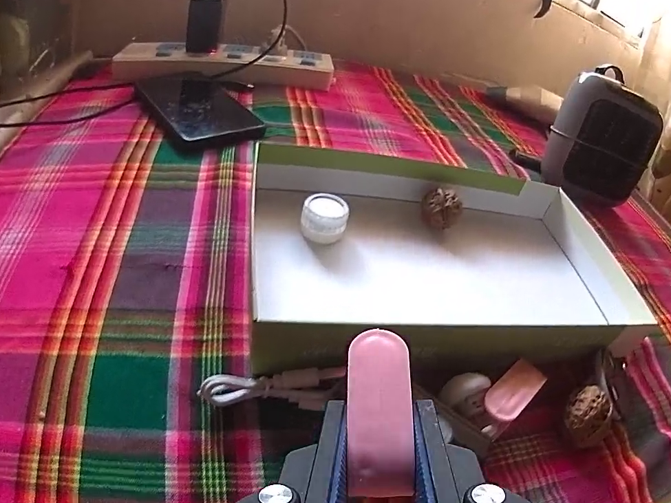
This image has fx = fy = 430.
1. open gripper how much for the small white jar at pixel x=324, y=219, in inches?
1.1 inches
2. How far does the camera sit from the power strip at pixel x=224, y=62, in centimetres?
37.5 centimetres
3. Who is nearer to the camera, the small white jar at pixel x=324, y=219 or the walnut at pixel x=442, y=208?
the small white jar
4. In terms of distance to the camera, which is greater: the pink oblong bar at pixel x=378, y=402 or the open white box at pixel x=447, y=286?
the open white box
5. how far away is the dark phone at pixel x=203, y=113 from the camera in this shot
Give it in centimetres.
30.7 centimetres
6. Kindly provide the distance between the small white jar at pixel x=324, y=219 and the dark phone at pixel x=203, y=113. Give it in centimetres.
17.8 centimetres
